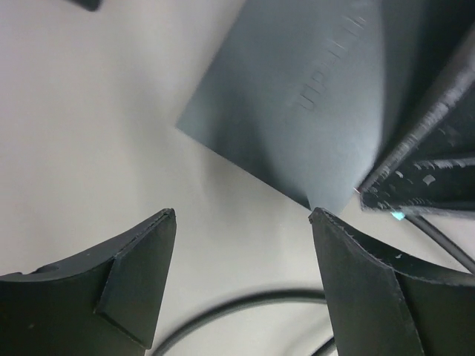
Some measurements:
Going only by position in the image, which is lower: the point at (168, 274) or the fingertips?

the point at (168, 274)

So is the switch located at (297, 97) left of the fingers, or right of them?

right

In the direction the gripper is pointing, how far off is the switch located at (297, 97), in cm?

4.6

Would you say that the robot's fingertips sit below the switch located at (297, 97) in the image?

yes

